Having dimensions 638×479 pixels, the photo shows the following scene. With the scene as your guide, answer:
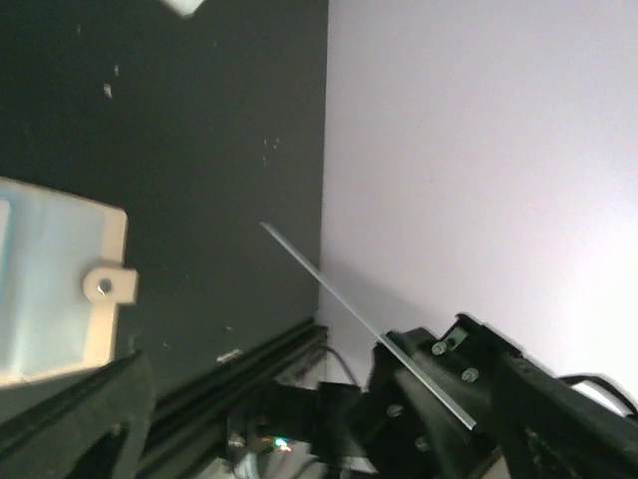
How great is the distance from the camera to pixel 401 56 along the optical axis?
2.511 feet

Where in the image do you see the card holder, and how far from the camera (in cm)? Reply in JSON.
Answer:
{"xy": [106, 287], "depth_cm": 24.8}

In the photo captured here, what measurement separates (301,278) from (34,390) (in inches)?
17.29

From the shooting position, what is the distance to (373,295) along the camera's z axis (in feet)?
2.545

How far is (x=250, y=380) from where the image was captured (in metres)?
0.466

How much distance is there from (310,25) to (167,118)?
0.422 meters

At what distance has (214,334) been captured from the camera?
1.290 feet

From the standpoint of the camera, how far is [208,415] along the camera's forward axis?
382mm

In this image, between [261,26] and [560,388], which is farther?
[261,26]

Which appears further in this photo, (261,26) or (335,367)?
(335,367)

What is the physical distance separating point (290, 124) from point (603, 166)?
1.752ft

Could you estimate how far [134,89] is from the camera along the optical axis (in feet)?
0.914

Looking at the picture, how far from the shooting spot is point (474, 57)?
2.386 ft

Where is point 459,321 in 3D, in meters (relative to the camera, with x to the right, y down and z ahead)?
(0.085, 0.049, 0.239)

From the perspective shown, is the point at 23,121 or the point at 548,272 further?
the point at 548,272

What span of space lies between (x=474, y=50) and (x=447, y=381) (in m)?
0.744

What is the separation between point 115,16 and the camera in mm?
259

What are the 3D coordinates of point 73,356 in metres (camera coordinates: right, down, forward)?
(-0.148, 0.068, 0.232)
